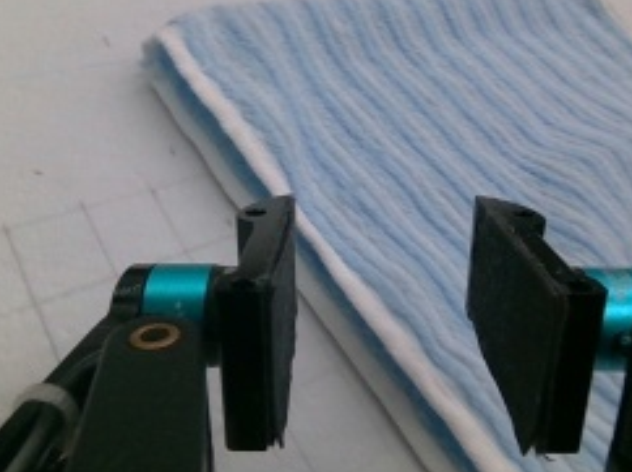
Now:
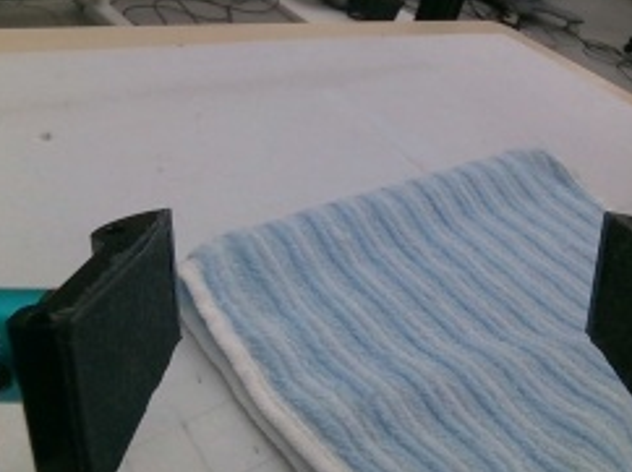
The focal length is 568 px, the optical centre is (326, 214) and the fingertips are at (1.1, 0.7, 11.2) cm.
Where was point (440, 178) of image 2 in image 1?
out of view
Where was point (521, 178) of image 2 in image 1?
[547, 3]
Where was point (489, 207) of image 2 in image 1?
[507, 27]
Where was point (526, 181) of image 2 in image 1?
[552, 6]
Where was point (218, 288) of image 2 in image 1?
[203, 55]
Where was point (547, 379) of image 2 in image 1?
[546, 189]
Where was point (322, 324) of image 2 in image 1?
[313, 113]
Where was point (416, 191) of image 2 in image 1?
out of view
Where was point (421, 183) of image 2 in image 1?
out of view
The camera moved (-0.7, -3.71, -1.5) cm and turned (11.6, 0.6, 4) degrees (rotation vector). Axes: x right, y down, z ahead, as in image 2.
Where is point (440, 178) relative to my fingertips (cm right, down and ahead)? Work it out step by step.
Same point in image 1: out of view, so can't triangulate
Depth ≈ 31.5 cm
Right of the camera = (x - centre x) * depth / focal length = (440 - 326) * 31.5 / 568 = 6.3 cm
Down from the camera = (y - centre y) * depth / focal length = (178 - 214) * 31.5 / 568 = -2.0 cm
From the fingertips = (right, down, depth) - fingertips = (6.3, -2.0, 31.5) - (1.1, 0.7, 11.2) = (5.2, -2.7, 20.3) cm
Between the fingers? no
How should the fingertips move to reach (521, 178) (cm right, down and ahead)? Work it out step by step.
Same point in image 1: (547, 3)
Lens distortion: small
Without the rotation = (547, 3) rotated by (-11.6, -0.6, -4) degrees = (518, 113)
Parallax in y = 113 - 178 = -65 px
Pixels from centre = 113 - 214 = -101 px
Depth = (focal length * move down - pixels from centre * move ahead) / parallax = (568 * (-3.71) - (-101) * (-1.5)) / (-65) = (-2107.28 - 151.5) / (-65) = -2258.78 / (-65) = 34.8 cm
Right of the camera = (x - centre x) * depth / focal length = (521 - 326) * 34.8 / 568 = 11.9 cm
Down from the camera = (y - centre y) * depth / focal length = (178 - 214) * 34.8 / 568 = -2.2 cm
From the fingertips = (right, down, depth) - fingertips = (11.9, -2.2, 34.8) - (1.1, 0.7, 11.2) = (10.8, -2.9, 23.6) cm
Between the fingers? no
